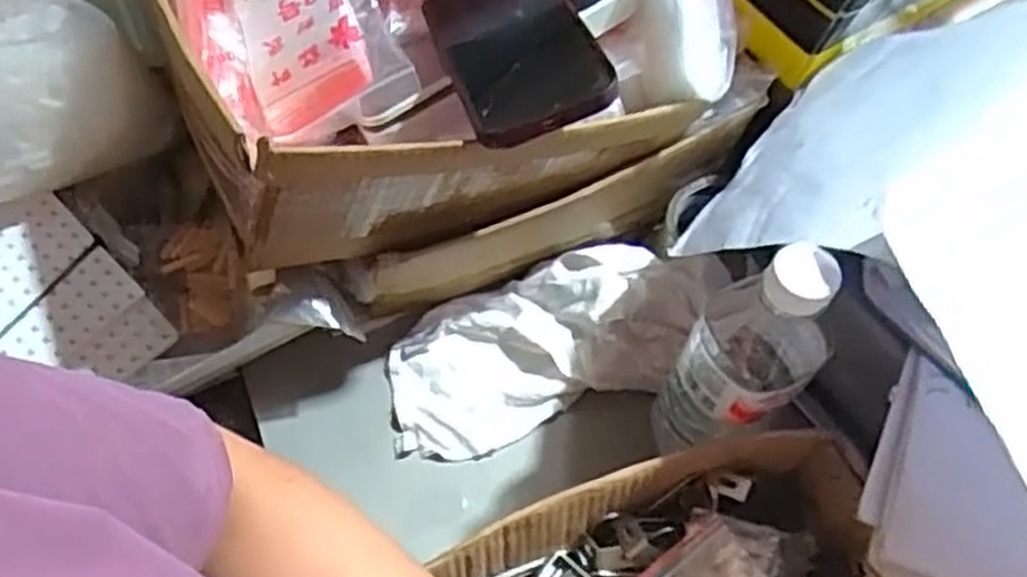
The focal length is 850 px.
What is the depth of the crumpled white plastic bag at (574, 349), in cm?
62.6
